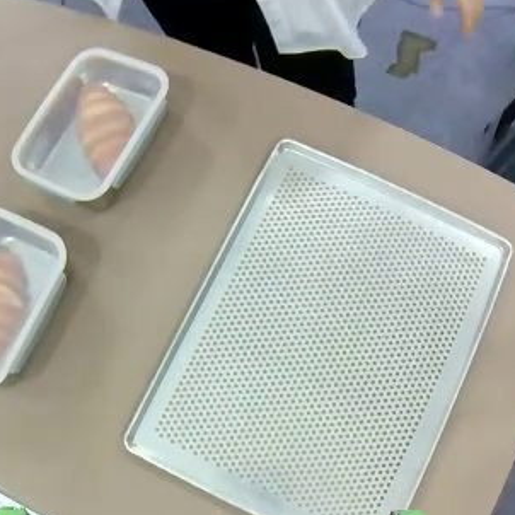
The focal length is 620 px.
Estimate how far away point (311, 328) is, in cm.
67.7
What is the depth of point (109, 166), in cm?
72.1
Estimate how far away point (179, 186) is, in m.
0.718
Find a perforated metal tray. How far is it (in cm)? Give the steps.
Pixel: (323, 345)
Edge pixels: (245, 512), (405, 191)
Apparent span = √((405 − 245)² + (512 − 191)²) = 359 px
Actual span ≈ 41.0 cm
Depth = focal length × actual span ÷ apparent span = 620 × 41.0 ÷ 359 = 70.8 cm
